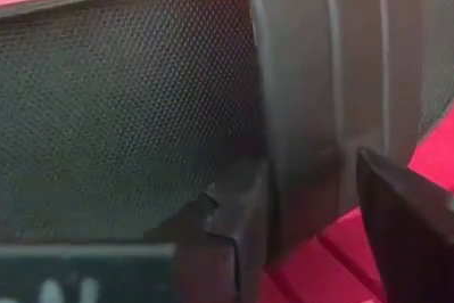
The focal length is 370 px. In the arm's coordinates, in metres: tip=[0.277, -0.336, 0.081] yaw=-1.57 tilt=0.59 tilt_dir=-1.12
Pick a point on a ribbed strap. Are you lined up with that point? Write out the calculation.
Ribbed strap: at (312, 183)
Spot straight below the gripper: (306, 165)
Offset right in the image ≈ 0.000 m
Offset up in the image ≈ -0.004 m
Image right, in the arm's axes = (cos(yaw), sin(yaw)) = (cos(-1.57), sin(-1.57)) = (0.001, -1.000)
Image up, in the arm's axes = (-sin(yaw), cos(yaw)) = (1.000, 0.001)
Move = offset right · image right + offset up · image up = 0.000 · (0.001, -1.000) + (-0.004) · (1.000, 0.001) = (-0.004, 0.000) m
Target = tip + move = (0.277, -0.336) + (-0.004, 0.000) = (0.273, -0.336) m
Distance to move = √((-0.004)² + 0.000²) = 0.004 m
Lined up (within 0.02 m)? 0.004 < 0.02, so yes
